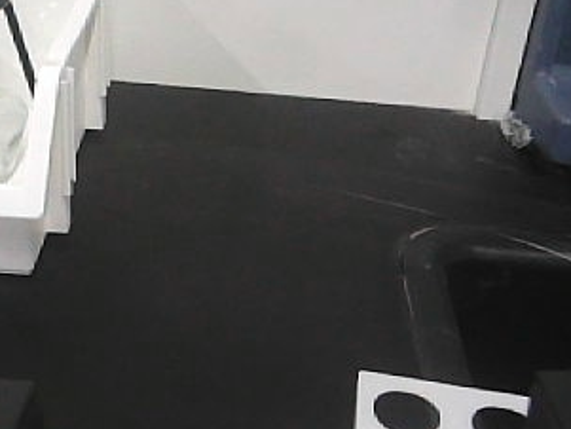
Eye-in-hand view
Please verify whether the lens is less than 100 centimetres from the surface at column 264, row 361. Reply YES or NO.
YES
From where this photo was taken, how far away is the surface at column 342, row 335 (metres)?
Roughly 0.505 metres.
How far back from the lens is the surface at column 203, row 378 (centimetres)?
Approximately 46.6 centimetres.
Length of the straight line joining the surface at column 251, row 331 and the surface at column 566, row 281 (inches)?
Roughly 8.0 inches in a straight line.
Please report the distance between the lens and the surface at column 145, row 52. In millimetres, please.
Somewhere near 738 millimetres.
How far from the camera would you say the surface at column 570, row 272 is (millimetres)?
Estimated at 577 millimetres.
